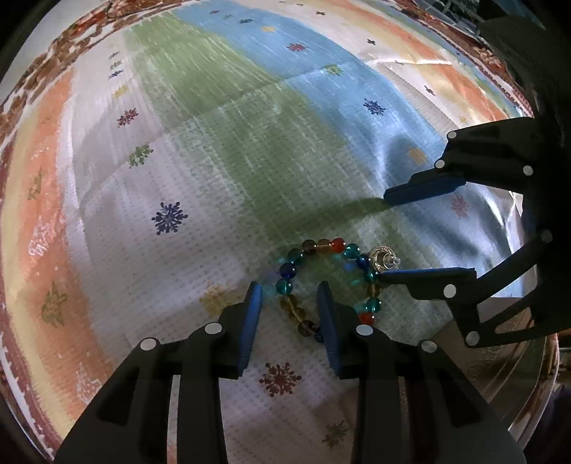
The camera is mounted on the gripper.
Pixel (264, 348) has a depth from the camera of 11 cm.
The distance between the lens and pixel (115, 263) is 11 cm.
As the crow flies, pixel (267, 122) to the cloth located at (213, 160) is 5 cm.
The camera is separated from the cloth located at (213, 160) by 13 cm.
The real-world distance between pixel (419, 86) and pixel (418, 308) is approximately 26 cm.
